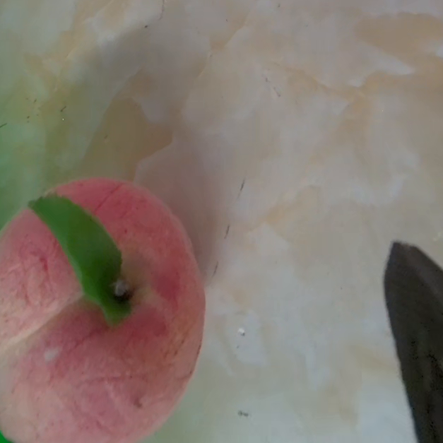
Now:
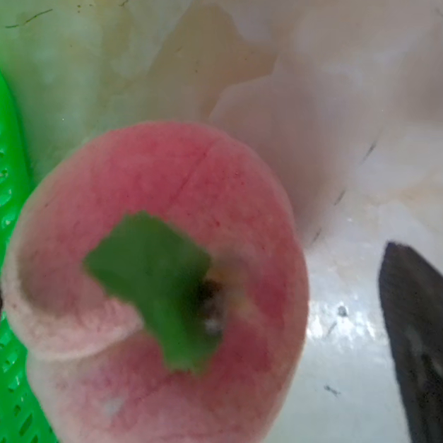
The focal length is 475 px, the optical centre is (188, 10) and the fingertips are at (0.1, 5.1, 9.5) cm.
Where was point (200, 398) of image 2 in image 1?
[114, 349]
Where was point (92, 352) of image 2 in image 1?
[36, 328]
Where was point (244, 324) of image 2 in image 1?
[149, 306]
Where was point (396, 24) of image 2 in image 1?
[244, 92]
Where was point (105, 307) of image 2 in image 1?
[46, 286]
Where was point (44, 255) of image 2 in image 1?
[3, 263]
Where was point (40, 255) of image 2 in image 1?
[1, 264]
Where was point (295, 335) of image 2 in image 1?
[189, 317]
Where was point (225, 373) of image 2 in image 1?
[133, 334]
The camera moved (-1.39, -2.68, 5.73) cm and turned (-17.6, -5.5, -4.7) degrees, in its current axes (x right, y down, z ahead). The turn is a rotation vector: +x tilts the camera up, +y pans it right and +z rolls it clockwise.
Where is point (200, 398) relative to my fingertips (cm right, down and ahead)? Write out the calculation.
In image 1: (114, 349)
Lens distortion: small
Without the rotation = (114, 349) rotated by (17.6, 5.5, 4.7) degrees = (150, 157)
Parallax in y = 157 - 398 = -241 px
Pixels from centre = 157 - 10 = 147 px
Depth = (focal length * move down - pixels from centre * move ahead) / parallax = (475 * (-2.68) - 147 * 5.73) / (-241) = (-1273 - 842.31) / (-241) = -2115.31 / (-241) = 8.8 cm
Right of the camera ≈ 0.2 cm
Down from the camera ≈ 6.7 cm
Offset = (right, down, depth) - fingertips = (0.2, 6.7, 8.8) - (0.1, 5.1, 9.5) = (0.1, 1.6, -0.7) cm
Is that point where the fingertips would close? maybe
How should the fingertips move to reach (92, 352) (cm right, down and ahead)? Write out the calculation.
In image 1: (36, 328)
Lens distortion: small
Without the rotation = (36, 328) rotated by (17.6, 5.5, 4.7) degrees = (85, 134)
Parallax in y = 134 - 352 = -218 px
Pixels from centre = 134 - 10 = 124 px
Depth = (focal length * move down - pixels from centre * move ahead) / parallax = (475 * (-2.68) - 124 * 5.73) / (-218) = (-1273 - 710.52) / (-218) = -1983.52 / (-218) = 9.1 cm
Right of the camera ≈ -1.8 cm
Down from the camera ≈ 6.1 cm
Offset = (right, down, depth) - fingertips = (-1.8, 6.1, 9.1) - (0.1, 5.1, 9.5) = (-1.9, 1.0, -0.4) cm
Is that point where the fingertips would close? yes
